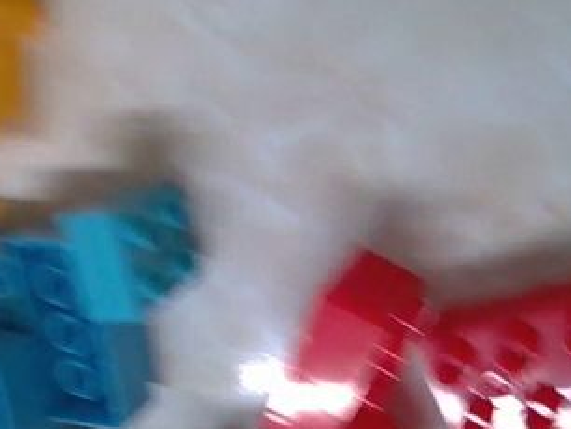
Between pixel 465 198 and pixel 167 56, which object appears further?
pixel 167 56

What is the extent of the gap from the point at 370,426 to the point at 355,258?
45mm

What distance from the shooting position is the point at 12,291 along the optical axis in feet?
0.757

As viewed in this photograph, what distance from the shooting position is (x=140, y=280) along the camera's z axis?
19.9 cm

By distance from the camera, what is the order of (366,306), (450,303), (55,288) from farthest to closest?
1. (55,288)
2. (450,303)
3. (366,306)

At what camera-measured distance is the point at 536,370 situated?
170 mm

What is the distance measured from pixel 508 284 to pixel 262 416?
9.2 cm

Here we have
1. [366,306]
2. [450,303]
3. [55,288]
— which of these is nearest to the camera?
[366,306]

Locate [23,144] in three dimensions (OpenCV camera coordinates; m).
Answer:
(-0.086, -0.023, 0.240)

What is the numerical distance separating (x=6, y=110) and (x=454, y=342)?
149 mm

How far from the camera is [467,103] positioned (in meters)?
0.178

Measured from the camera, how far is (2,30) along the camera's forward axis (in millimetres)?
209

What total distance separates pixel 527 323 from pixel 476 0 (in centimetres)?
7.5

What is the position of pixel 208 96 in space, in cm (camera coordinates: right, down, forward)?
(-2.2, -3.3, 20.7)

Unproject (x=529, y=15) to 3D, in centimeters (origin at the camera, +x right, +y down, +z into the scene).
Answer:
(5.5, -4.5, 16.7)

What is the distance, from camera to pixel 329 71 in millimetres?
190

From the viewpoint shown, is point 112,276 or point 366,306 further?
point 112,276

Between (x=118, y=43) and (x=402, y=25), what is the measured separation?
3.30 inches

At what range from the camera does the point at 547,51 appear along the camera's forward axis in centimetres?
16.8

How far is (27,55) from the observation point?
0.227m

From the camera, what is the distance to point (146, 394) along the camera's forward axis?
0.239 metres

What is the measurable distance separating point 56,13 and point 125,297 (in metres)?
0.088

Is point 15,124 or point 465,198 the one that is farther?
point 15,124
